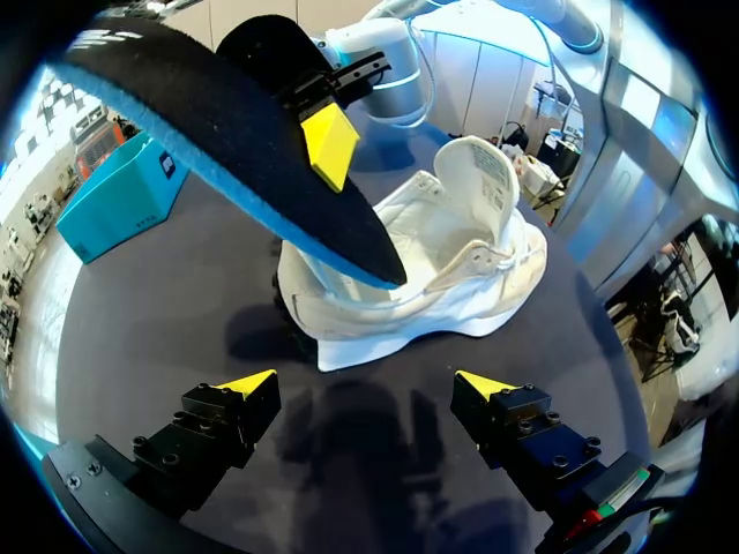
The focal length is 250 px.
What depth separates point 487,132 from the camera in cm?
207.7

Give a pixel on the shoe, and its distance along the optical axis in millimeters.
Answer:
[463, 266], 140 millimeters

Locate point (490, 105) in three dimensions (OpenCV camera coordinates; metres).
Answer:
(1.260, -1.821, 1.779)

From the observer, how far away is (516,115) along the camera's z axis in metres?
1.841

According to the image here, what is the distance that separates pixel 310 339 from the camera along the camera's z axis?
0.713ft

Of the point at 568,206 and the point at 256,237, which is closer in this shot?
the point at 256,237

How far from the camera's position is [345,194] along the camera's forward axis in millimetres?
107

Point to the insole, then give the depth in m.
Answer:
[231, 127], 0.045 m

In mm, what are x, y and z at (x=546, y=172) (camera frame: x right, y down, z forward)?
(1607, -988, 1585)

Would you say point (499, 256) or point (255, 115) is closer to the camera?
point (255, 115)

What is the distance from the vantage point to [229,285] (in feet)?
0.818

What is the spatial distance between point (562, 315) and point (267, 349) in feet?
1.133

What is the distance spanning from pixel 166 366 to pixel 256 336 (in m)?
0.121

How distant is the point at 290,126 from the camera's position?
0.272ft

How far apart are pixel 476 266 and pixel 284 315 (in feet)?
0.570

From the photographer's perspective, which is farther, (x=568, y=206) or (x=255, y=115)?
(x=568, y=206)

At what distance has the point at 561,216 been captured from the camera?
57.6cm

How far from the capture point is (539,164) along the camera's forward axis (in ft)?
5.415

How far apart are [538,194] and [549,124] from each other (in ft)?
2.897
